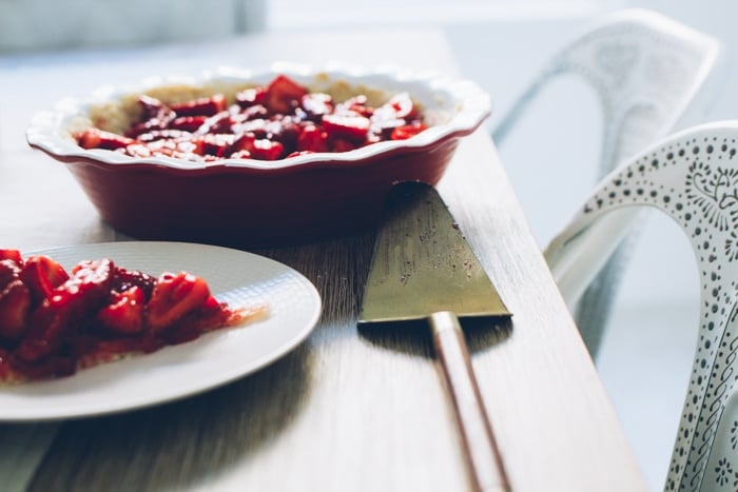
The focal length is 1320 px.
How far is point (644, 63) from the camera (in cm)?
115.1
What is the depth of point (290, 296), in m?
0.70
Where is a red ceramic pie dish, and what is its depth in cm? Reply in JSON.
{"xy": [264, 183], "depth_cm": 77.7}
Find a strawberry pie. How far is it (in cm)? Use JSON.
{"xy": [258, 125], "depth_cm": 86.0}
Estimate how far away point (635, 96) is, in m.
1.17
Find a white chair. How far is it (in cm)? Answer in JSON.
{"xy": [632, 104], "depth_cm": 117.2}
